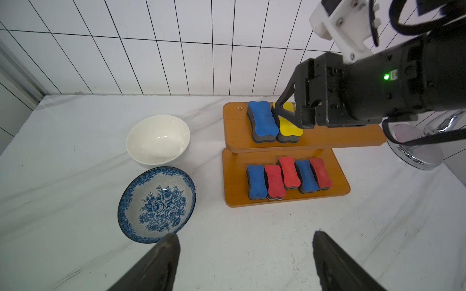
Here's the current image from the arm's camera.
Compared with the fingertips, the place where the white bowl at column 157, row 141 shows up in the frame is higher.
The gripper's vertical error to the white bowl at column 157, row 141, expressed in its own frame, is 7.2 cm down.
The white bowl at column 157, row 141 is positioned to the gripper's left.
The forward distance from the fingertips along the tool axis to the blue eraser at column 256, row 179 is 21.3 cm.
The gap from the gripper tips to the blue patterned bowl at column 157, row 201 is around 27.2 cm.
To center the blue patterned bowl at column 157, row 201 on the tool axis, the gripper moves 15.8 cm to the left and 14.1 cm down.
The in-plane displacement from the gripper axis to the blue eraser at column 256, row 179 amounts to 3.3 cm to the right and 12.4 cm down.
